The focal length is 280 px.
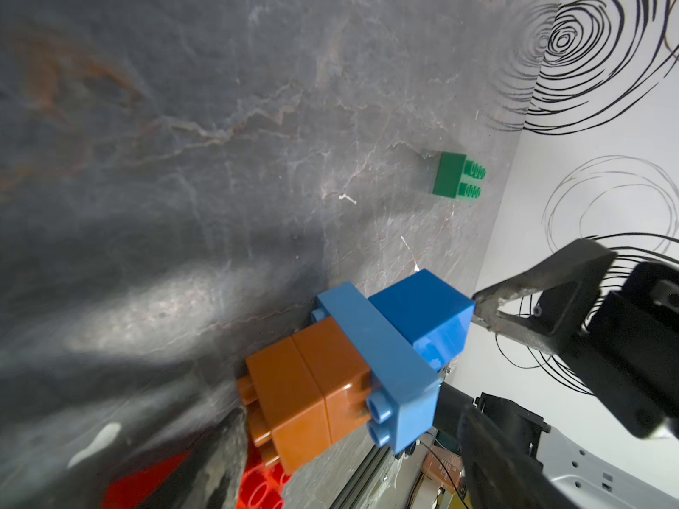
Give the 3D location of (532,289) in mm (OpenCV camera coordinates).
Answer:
(98, 16, 140)

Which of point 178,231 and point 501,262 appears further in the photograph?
point 501,262

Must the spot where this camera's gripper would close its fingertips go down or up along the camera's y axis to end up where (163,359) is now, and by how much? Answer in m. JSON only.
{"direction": "up", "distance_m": 0.022}

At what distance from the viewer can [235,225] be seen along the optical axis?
0.304ft

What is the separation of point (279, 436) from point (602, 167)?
681mm

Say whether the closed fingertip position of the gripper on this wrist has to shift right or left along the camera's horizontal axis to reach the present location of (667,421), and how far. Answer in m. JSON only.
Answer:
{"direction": "right", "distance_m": 0.141}

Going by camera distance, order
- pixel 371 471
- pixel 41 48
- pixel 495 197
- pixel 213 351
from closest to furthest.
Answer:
1. pixel 41 48
2. pixel 213 351
3. pixel 371 471
4. pixel 495 197

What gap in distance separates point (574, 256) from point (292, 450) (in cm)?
15.9

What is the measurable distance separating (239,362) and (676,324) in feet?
0.655

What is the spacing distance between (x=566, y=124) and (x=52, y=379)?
2.369 feet

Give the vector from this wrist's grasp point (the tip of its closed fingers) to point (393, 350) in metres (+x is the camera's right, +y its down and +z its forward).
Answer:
(0.016, -0.017, 0.013)

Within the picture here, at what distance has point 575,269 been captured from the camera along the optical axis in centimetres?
14.1

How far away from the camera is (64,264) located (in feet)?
0.205

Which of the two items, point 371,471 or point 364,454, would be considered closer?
point 364,454

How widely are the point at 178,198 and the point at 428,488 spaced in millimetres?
850

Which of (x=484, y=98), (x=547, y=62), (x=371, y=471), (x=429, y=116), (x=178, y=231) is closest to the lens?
(x=178, y=231)

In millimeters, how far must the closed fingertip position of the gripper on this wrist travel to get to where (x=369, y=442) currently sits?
228

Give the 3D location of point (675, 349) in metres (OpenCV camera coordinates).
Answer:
(0.154, 0.041, 0.123)

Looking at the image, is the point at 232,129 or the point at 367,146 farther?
the point at 367,146

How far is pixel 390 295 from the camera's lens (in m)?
0.135

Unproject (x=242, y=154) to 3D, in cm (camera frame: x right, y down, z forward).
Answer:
(-2.9, -2.8, 8.8)

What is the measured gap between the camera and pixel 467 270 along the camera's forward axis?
465 millimetres

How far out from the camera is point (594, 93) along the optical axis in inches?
19.53

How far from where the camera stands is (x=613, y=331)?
0.149 metres

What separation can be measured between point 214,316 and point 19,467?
0.162 ft

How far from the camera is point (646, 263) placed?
0.139 meters

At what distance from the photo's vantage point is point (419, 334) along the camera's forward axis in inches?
4.54
